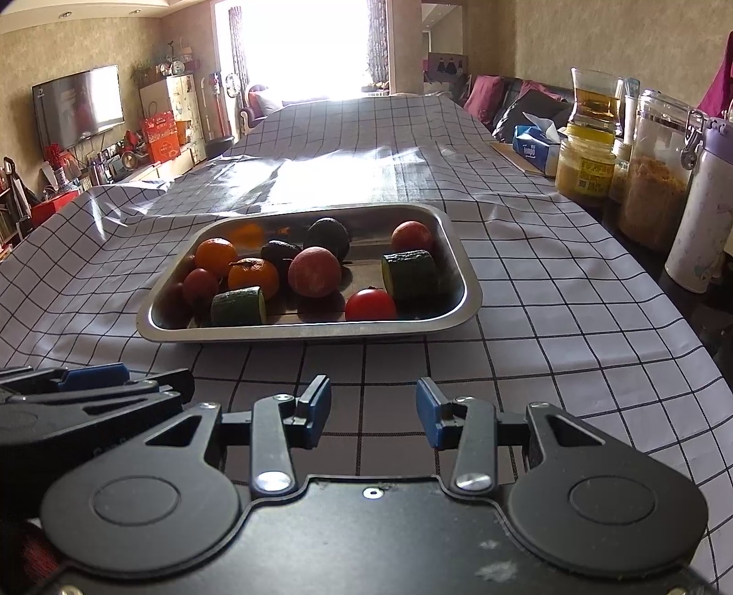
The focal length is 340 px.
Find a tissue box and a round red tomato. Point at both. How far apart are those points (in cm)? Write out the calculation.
Tissue box: at (530, 143), depth ~ 51.9 cm
Round red tomato: at (367, 304), depth ~ 21.9 cm
Difference across the image ~ 39.8 cm
Depth difference = 51.9 - 21.9 = 30.0 cm
Total distance = sqrt(difference across the image**2 + depth difference**2) = sqrt(39.8**2 + 30.0**2) = 49.8 cm
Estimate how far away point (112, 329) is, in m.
0.248
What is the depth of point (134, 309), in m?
0.270
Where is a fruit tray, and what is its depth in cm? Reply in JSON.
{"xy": [283, 312], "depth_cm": 26.0}
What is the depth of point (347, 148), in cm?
63.8
